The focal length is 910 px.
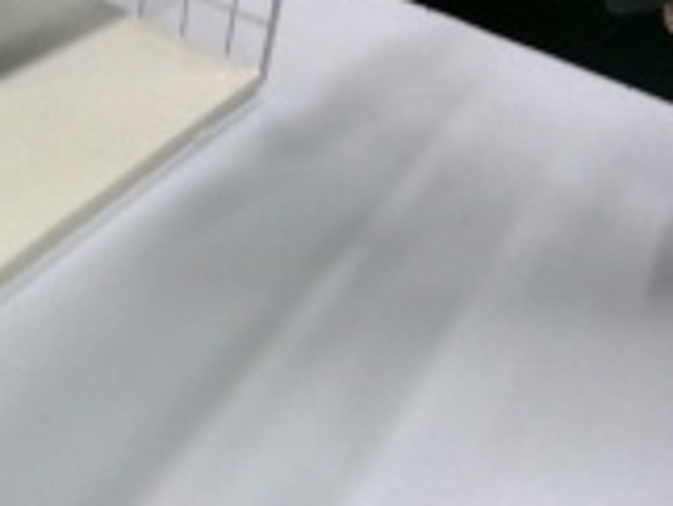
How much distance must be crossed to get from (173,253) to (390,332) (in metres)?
0.085

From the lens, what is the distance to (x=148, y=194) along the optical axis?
363 millimetres

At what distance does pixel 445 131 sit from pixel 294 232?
4.78 inches

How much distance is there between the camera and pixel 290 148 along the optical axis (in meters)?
0.409

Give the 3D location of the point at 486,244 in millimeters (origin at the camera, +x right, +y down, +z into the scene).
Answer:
(62, -4, 387)

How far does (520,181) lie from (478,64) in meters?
0.111

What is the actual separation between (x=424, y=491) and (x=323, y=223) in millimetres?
126

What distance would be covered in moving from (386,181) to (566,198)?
0.086m

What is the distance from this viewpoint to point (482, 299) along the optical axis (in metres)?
0.360

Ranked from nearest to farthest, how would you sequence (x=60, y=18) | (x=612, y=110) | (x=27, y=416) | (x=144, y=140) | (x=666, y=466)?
(x=27, y=416) → (x=666, y=466) → (x=144, y=140) → (x=60, y=18) → (x=612, y=110)

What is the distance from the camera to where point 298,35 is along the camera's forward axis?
495mm

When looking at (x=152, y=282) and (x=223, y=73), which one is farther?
(x=223, y=73)

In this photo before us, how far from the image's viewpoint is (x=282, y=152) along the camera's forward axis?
1.332 ft

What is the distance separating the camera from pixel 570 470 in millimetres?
303

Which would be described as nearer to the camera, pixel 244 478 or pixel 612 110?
pixel 244 478

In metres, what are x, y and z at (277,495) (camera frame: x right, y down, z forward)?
(-0.018, 0.070, 0.271)

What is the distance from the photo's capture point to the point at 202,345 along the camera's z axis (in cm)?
30.8

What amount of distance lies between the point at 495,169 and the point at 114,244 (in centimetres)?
18.8

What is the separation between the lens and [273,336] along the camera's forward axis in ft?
1.045

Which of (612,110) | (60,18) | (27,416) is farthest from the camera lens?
(612,110)

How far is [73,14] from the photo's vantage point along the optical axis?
427mm

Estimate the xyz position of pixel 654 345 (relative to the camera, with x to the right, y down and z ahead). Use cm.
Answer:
(12.1, 3.4, 36.1)

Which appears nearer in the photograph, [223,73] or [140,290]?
[140,290]
